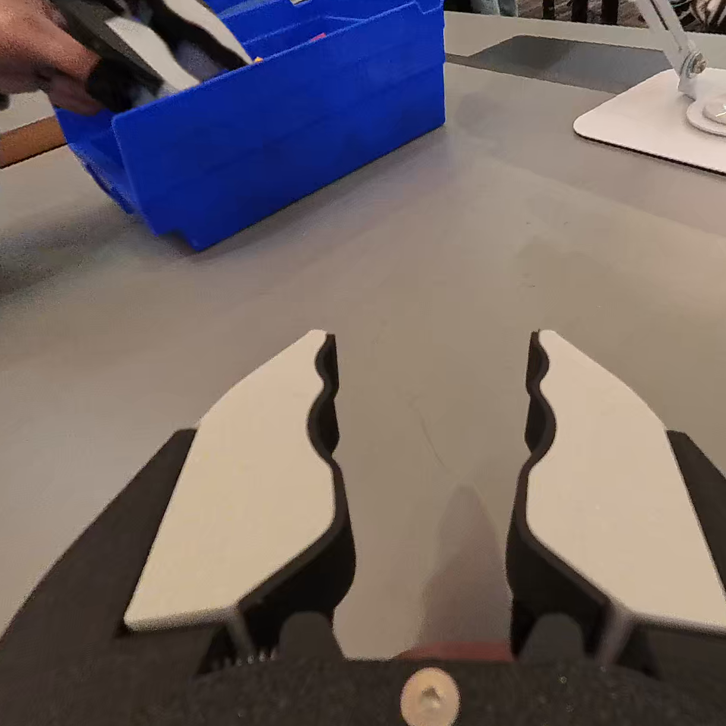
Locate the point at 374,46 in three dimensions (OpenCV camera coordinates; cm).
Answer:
(1.3, -24.4, 37.7)

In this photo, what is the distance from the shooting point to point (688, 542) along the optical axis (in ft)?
0.21

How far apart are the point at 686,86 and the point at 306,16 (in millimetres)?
394

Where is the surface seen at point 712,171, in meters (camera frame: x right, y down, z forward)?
(0.244, -0.133, 0.300)

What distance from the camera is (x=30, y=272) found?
17.13 inches

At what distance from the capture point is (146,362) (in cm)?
31.0

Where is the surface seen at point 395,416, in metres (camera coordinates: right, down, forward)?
(0.018, 0.026, 0.230)

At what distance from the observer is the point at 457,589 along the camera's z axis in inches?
6.56

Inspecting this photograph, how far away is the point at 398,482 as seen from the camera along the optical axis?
0.670 feet

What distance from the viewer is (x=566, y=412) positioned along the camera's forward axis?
9.0 centimetres

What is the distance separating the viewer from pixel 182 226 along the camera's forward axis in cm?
37.4

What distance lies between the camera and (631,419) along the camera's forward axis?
0.09 meters

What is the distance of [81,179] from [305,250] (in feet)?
1.15

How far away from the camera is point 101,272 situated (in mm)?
406

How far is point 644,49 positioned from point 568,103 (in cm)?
15.7
